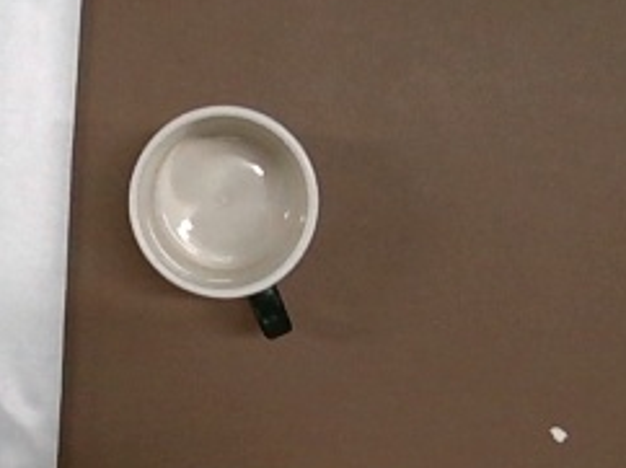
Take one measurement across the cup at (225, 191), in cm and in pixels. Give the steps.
Real size ≈ 10.3 cm
Edge pixels: (202, 292), (245, 109)
Size in the image = √((245 − 202)² + (292 − 109)²) = 188 px
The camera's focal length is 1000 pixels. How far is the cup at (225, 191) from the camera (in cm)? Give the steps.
Depth = focal length × real size ÷ size in the image = 1000 × 10.3 ÷ 188 = 54.8 cm
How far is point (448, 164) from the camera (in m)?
0.574
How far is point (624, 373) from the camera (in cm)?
59.4
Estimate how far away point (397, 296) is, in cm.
59.1
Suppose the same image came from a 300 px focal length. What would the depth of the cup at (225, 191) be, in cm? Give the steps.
Depth = focal length × real size ÷ size in the image = 300 × 10.3 ÷ 188 = 16.4 cm
